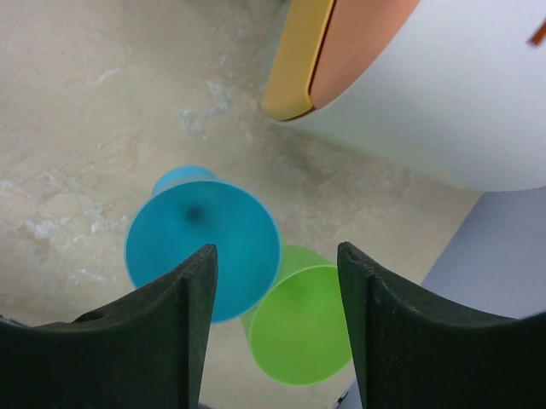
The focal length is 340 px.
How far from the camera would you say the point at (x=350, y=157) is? 15.1 inches
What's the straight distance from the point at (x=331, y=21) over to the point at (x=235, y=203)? 4.7 inches
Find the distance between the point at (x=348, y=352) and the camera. 9.0 inches
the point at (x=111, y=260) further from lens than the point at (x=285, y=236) no
